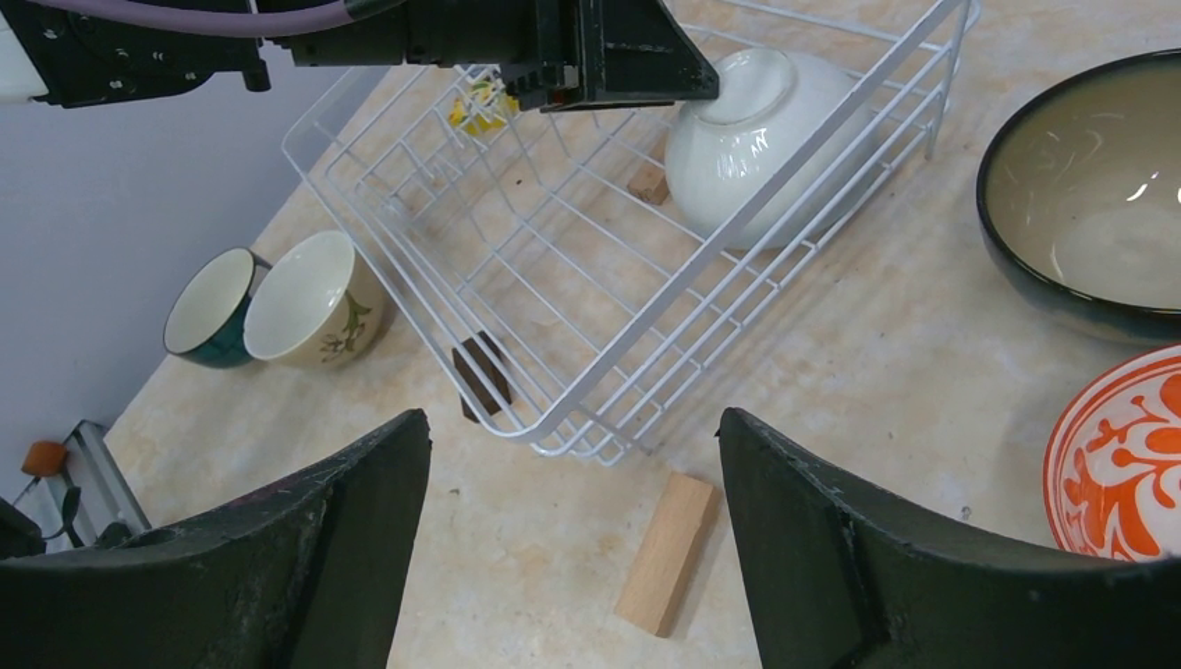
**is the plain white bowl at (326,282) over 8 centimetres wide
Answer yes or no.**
Yes.

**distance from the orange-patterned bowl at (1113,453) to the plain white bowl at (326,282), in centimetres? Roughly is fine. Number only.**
51

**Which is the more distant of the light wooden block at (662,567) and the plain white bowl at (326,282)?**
plain white bowl

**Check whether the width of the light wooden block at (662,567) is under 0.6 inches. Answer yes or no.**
No.

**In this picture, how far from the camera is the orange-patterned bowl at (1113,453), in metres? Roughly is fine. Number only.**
0.22

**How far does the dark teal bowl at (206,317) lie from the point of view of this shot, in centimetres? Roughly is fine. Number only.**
54

